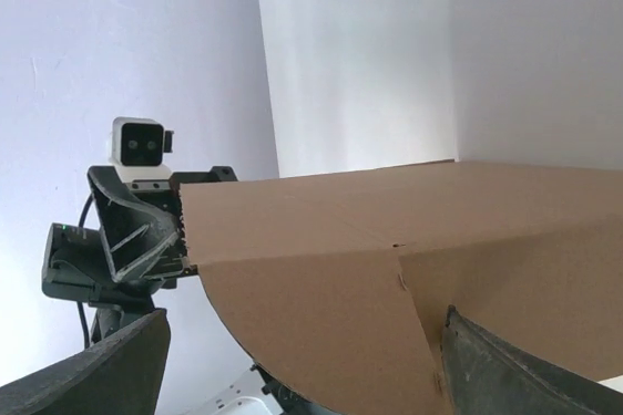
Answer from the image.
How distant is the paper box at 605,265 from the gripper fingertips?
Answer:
4.3 in
